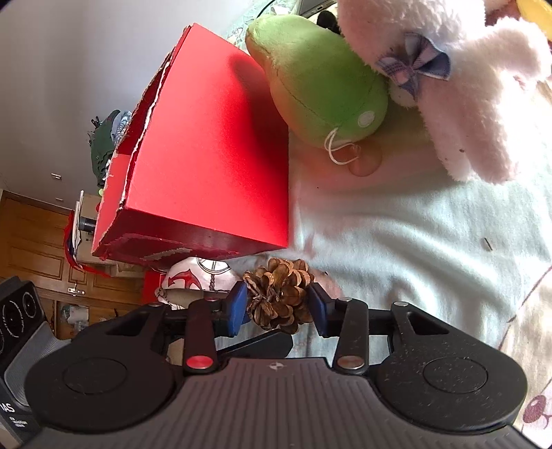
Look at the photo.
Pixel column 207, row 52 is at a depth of 18.6 cm.
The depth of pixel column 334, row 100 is 13.4 cm.
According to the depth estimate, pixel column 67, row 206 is 188.1 cm from the camera.
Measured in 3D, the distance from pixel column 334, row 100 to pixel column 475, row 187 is 9.7 cm.
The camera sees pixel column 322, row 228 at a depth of 19.0 cm.
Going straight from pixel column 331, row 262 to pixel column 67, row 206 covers 268.9 cm.
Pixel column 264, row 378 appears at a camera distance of 5.2 cm.
